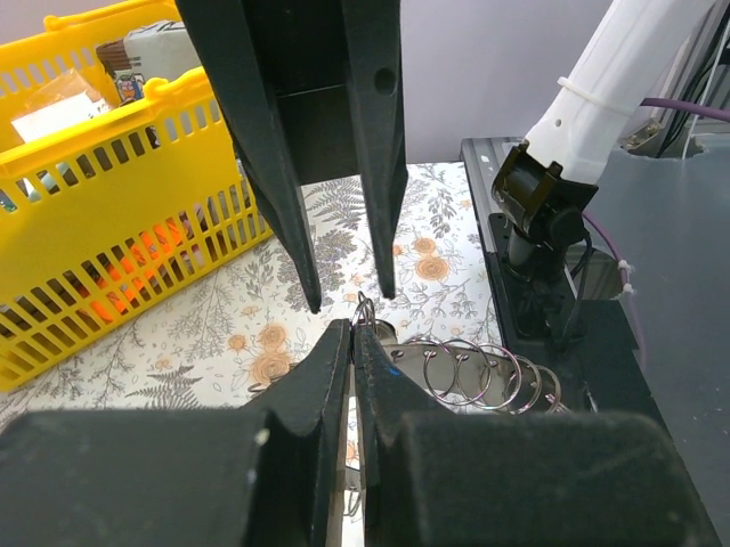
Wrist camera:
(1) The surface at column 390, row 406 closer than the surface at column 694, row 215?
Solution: Yes.
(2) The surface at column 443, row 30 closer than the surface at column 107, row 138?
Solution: No.
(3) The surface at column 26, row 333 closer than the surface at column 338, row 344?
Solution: No.
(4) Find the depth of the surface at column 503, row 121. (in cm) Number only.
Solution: 70.3
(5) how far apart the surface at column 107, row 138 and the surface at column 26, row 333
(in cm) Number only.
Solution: 21.2
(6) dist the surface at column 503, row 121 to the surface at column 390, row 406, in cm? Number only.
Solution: 71.6
